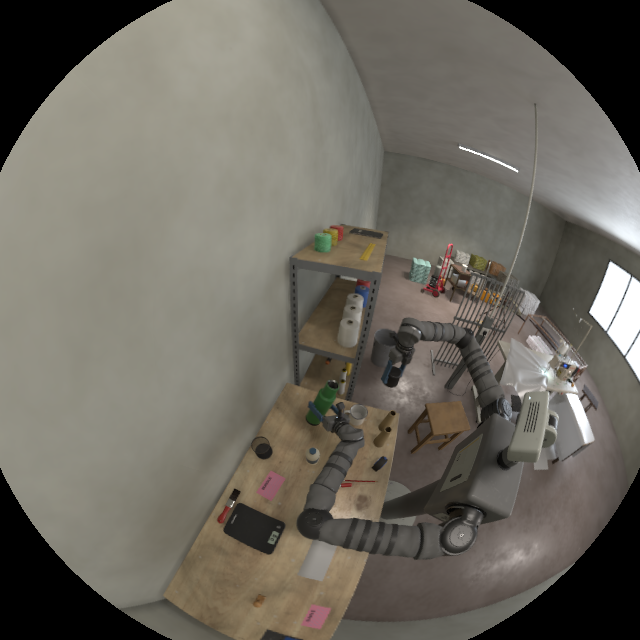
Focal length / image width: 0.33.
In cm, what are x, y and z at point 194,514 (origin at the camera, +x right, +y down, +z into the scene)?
(-46.5, 72.1, 44.8)

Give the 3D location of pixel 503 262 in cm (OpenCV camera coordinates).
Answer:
(549.5, -172.2, 452.1)

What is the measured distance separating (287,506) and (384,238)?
60.49 inches

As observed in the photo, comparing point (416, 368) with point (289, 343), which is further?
point (416, 368)

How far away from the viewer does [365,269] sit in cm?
78.4

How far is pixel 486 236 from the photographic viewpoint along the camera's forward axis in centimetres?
439.1

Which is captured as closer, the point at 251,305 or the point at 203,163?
the point at 203,163

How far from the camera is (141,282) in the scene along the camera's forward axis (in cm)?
28.1

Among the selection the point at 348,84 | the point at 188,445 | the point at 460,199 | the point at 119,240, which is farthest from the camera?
the point at 460,199

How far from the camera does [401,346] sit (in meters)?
0.73

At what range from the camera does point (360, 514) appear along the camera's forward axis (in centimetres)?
60.4

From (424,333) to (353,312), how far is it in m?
0.50

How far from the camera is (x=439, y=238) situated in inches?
197.34

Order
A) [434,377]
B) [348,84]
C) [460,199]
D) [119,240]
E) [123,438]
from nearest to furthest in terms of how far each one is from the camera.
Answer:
[119,240] < [123,438] < [348,84] < [434,377] < [460,199]

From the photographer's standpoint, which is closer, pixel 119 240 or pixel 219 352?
pixel 119 240

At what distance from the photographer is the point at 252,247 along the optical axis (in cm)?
59.6

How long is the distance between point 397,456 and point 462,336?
4.375ft

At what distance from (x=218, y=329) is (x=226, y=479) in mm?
684

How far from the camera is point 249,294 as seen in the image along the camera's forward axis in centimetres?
64.8

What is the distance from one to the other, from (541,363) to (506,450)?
2069 mm

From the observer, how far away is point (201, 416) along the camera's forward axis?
1.668 feet

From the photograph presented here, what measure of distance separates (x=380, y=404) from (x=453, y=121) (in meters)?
3.46

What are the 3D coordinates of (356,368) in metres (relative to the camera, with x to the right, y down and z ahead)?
(0.190, 0.253, 1.076)
